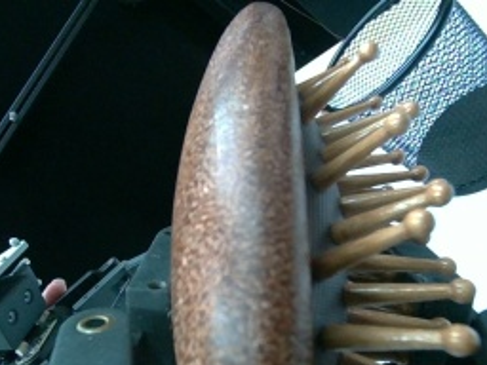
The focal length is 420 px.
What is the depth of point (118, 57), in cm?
133.3
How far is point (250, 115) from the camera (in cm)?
6.0
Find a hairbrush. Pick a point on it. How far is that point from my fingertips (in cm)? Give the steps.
Where the fingertips would meet: pixel (279, 251), depth: about 11.2 cm
Hairbrush: pixel (244, 248), depth: about 5.4 cm
Ahead = object depth - fingertip depth = 5.4 - 11.2 = -5.8 cm
Right of the fingertips: about -0.9 cm
Down from the fingertips: about -0.4 cm
Straight-line distance = sqrt(ahead^2 + right^2 + down^2) = sqrt((-5.8)^2 + (-0.9)^2 + (-0.4)^2) = 5.9 cm
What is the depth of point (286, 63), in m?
0.067
